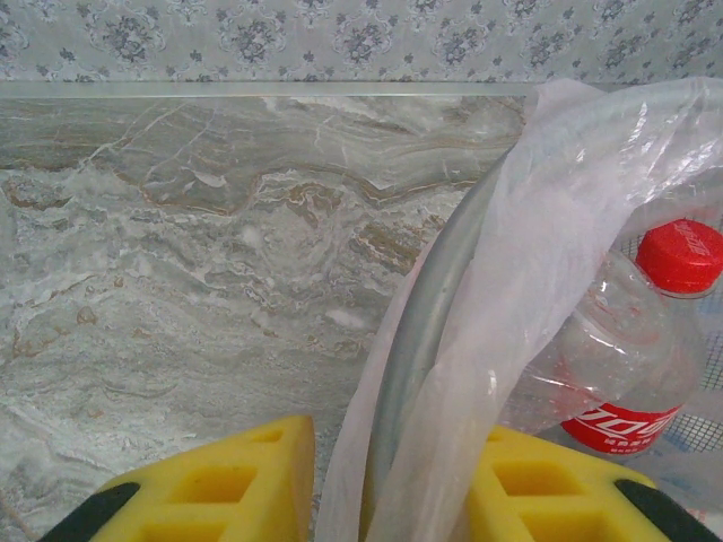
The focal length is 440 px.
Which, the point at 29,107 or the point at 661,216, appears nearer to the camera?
the point at 661,216

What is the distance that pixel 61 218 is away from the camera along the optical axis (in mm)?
365

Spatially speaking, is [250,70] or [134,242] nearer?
[134,242]

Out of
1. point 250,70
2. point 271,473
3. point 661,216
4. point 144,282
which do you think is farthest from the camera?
point 250,70

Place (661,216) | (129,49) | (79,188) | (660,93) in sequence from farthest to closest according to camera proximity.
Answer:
1. (129,49)
2. (79,188)
3. (661,216)
4. (660,93)

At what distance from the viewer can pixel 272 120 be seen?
45.1cm

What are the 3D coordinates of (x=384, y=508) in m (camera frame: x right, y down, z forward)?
(0.003, 0.036, 0.067)

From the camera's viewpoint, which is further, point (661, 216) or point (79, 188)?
point (79, 188)

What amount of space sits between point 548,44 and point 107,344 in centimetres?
56.6

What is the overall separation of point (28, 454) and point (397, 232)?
0.327 m

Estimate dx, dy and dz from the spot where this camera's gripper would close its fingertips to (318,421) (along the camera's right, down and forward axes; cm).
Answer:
(-3.9, 7.9, 24.4)

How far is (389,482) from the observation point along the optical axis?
2.63 inches

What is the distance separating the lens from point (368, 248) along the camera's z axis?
1.343 feet

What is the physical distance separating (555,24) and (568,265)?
537 millimetres

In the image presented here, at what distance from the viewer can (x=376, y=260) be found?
40.6 cm

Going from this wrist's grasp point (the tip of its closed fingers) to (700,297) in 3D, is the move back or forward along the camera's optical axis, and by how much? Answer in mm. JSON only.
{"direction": "forward", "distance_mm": 89}

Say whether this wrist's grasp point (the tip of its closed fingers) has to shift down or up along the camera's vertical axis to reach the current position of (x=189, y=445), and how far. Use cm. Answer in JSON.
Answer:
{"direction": "down", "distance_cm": 8.9}

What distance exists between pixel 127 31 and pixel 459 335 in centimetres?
47.4

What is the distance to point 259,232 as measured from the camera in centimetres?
39.4

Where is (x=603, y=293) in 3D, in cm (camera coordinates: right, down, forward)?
(9.8, 0.9, 18.3)

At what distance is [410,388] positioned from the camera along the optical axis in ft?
0.238

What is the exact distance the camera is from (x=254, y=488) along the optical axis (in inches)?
2.44

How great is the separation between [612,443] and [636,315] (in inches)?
3.35

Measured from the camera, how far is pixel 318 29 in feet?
1.480

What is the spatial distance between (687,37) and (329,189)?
52.4 centimetres

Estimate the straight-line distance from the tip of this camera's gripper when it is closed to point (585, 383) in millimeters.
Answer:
160

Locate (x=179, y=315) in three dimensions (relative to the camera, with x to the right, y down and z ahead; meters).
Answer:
(-0.149, 0.035, 0.350)
